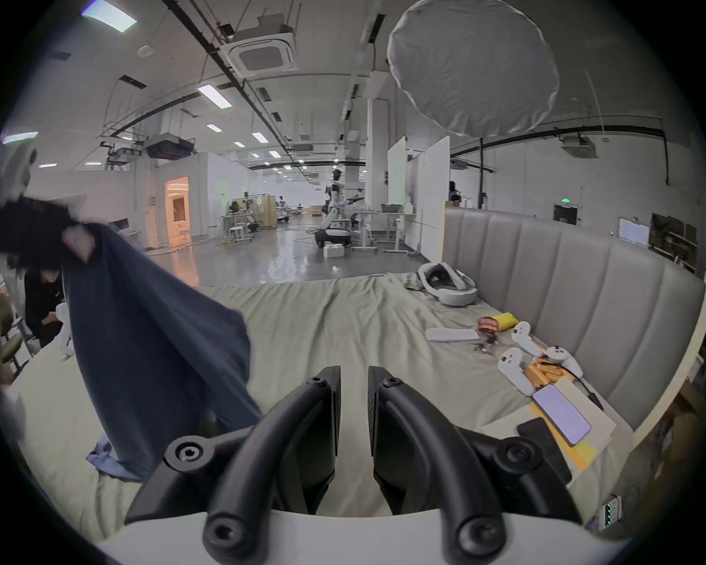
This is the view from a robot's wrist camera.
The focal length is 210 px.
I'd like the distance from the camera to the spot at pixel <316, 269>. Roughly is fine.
293 centimeters
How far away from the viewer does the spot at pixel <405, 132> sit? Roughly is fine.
505 centimeters
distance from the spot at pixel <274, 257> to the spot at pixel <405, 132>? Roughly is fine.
503 centimeters
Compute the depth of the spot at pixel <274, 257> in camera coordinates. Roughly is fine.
359 centimeters
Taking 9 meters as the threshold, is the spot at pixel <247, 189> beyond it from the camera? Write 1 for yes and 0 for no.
0
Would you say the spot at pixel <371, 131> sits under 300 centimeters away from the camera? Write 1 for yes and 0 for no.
0
